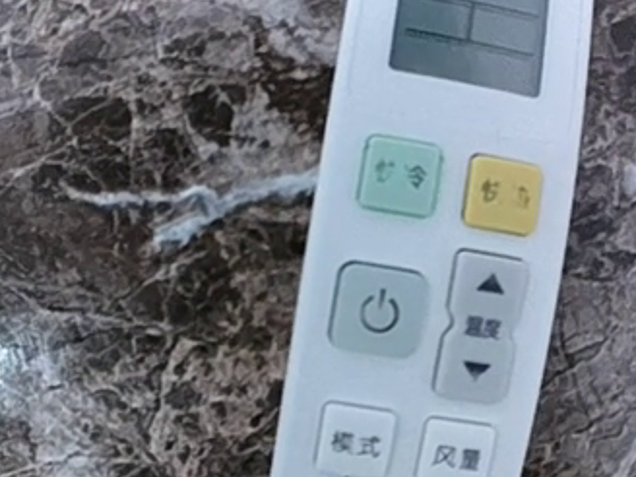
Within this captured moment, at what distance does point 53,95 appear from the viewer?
0.108m

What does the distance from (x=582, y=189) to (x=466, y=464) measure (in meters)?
0.051

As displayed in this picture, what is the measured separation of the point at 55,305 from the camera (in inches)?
4.23

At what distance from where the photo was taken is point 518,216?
0.287 feet

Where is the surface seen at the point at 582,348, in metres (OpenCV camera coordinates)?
(0.045, 0.018, 0.106)

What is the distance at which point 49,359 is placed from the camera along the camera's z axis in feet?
0.352

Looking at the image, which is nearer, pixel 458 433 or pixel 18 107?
pixel 458 433

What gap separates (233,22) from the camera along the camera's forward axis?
0.354ft

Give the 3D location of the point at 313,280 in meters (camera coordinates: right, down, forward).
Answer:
(-0.001, 0.006, 0.088)

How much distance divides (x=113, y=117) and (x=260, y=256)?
0.114 feet

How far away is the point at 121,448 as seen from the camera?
107 millimetres

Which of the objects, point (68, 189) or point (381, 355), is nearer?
point (381, 355)

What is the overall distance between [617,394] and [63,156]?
10.4cm

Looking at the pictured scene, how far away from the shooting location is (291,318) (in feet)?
0.350

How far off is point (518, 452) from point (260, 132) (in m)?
0.063

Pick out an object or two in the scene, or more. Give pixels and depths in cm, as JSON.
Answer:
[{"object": "long white button-faced remote control", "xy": [427, 303], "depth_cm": 8.7}]

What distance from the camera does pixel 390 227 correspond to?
0.288 feet
